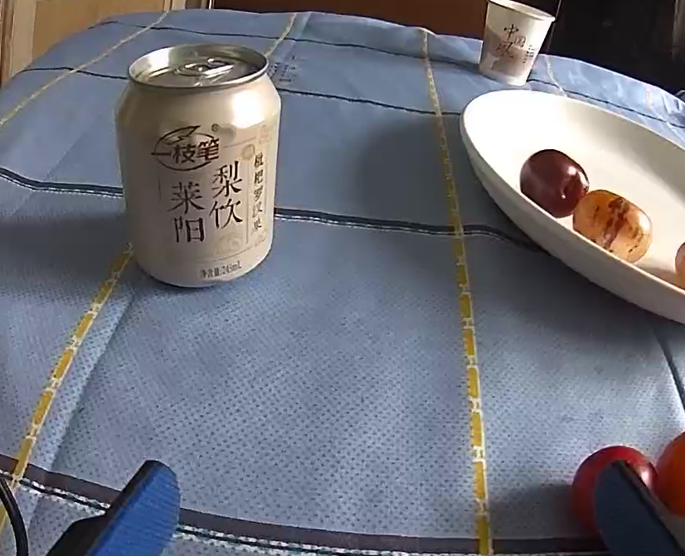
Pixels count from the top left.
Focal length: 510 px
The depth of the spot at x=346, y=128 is 35 centimetres.
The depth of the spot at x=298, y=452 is 16 centimetres.
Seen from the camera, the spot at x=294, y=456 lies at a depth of 16 centimetres.
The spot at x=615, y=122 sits 38 centimetres from the camera.
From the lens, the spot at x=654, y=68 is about 112 centimetres away.
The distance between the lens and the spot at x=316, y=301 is 22 centimetres.
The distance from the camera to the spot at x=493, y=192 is 25 centimetres.
